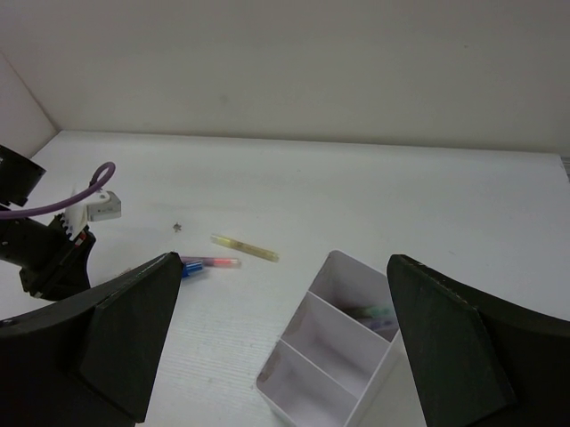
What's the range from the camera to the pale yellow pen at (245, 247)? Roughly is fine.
541 millimetres
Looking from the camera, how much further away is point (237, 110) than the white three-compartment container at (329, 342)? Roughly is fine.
299 millimetres
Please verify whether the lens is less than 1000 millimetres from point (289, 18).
yes
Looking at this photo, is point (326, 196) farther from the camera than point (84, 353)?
yes
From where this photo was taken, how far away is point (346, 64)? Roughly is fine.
575 millimetres
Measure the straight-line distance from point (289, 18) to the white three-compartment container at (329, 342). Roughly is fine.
477 millimetres
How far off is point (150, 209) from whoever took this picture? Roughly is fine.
642 millimetres
